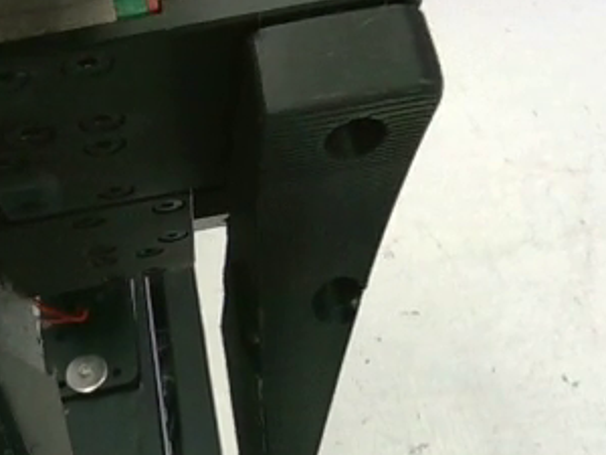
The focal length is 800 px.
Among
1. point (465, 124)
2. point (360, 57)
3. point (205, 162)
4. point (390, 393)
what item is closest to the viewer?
point (360, 57)

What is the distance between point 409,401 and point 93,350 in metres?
0.209

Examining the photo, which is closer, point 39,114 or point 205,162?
point 39,114

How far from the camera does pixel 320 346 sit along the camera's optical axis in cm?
11.9

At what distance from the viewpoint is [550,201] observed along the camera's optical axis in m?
0.582

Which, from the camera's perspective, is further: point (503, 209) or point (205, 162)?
point (503, 209)

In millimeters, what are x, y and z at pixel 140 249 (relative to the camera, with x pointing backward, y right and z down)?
(-147, -31, 4)

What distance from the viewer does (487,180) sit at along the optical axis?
0.600m

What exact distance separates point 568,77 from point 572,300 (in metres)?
0.207

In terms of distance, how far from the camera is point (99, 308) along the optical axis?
0.549m

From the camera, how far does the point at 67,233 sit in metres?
0.130

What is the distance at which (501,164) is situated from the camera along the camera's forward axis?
0.608 meters

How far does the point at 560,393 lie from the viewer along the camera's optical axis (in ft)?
1.602

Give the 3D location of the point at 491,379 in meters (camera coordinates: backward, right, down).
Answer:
(-0.499, 0.112, 0.092)

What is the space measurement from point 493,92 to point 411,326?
0.224 m

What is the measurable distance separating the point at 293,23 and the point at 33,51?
0.093 ft

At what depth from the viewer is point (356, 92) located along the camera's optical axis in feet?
0.278

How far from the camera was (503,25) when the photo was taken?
0.706m

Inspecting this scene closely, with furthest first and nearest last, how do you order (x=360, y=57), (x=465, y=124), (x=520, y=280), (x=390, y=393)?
(x=465, y=124) → (x=520, y=280) → (x=390, y=393) → (x=360, y=57)

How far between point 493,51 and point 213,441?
39.7 cm

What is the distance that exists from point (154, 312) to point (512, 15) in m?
0.396

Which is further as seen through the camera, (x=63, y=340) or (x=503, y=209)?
(x=503, y=209)

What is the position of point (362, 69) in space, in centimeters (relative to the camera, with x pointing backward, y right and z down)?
(-8.5, 0.6, -1.6)
